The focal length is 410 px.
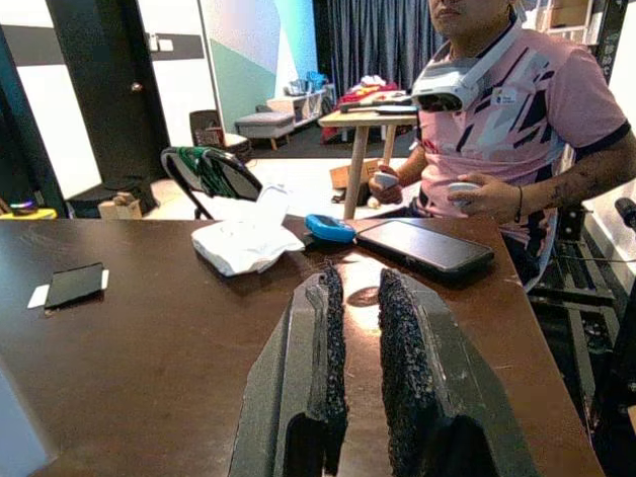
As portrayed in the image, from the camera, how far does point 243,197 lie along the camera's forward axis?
3.531 ft

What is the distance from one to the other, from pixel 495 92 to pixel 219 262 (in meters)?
0.692

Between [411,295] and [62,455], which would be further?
[62,455]

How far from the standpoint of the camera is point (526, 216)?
0.795m

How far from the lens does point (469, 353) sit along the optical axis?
77 millimetres

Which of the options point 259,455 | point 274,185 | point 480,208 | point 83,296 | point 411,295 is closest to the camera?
point 259,455

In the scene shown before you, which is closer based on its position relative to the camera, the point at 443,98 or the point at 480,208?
the point at 480,208

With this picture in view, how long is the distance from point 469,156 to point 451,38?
0.265m

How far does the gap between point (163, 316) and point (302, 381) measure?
1.267ft

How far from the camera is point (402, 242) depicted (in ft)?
1.604

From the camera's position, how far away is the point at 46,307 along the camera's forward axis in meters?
0.452

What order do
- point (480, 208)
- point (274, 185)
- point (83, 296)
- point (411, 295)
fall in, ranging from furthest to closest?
1. point (480, 208)
2. point (274, 185)
3. point (83, 296)
4. point (411, 295)

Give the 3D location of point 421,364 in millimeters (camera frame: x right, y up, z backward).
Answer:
(19, -23, -74)

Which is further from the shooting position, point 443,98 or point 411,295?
point 443,98

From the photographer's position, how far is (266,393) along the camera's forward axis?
0.232 feet

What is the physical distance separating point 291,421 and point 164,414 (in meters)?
0.276

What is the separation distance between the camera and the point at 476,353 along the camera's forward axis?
7.7 cm

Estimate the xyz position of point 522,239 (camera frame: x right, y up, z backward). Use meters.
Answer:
(0.405, -0.002, -0.810)

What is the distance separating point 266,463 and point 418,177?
1.094 meters

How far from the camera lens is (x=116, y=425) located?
0.293m

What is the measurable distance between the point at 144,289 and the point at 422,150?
84.0 centimetres

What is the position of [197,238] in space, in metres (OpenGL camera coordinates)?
(-0.156, 0.000, -0.535)

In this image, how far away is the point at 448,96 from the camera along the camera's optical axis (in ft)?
2.923
